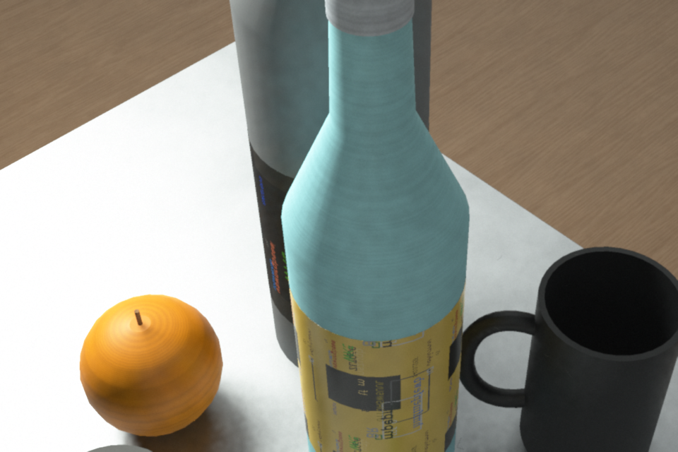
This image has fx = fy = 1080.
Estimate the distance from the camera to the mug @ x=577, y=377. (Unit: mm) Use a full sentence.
The photo places the mug @ x=577, y=377 at a depth of 493 mm.
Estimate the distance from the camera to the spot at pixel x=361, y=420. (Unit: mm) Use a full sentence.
The photo places the spot at pixel x=361, y=420 at a depth of 479 mm.
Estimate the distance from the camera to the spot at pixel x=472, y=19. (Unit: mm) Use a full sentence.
The photo places the spot at pixel x=472, y=19 at a depth of 2010 mm.
